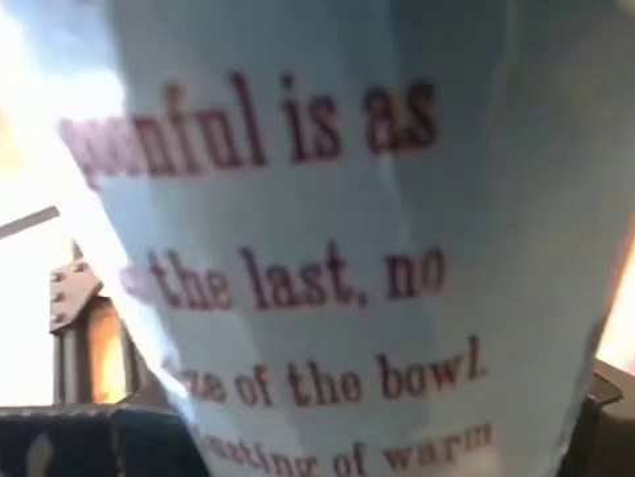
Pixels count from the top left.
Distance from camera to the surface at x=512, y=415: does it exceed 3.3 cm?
yes
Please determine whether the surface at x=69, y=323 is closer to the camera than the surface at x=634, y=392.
no
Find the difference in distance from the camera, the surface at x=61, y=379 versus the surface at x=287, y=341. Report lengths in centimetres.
By about 29 cm.
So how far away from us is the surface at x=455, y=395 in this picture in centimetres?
It's about 5 cm away.
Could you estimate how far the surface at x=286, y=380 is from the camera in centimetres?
Depth: 5 cm.
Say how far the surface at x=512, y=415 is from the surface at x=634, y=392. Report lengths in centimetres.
Close to 2 cm.
